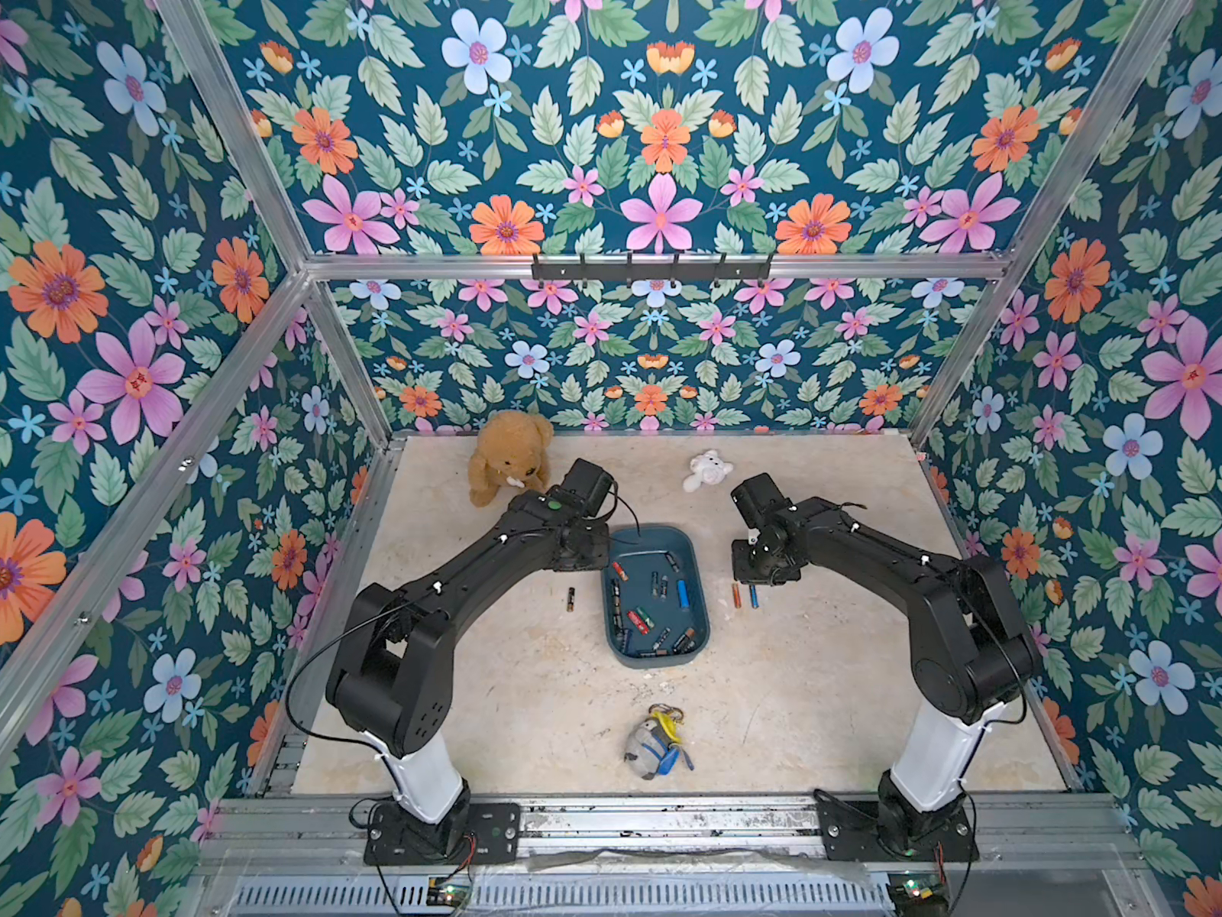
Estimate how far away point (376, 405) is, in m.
1.199
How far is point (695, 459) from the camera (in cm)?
114.5
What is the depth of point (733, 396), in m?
1.197
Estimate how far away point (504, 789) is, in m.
0.798
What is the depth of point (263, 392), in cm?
88.8
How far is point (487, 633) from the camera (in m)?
0.943
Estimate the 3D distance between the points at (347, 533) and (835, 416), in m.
1.063
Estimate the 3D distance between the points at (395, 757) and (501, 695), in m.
0.398
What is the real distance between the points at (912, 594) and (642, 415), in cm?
80.1
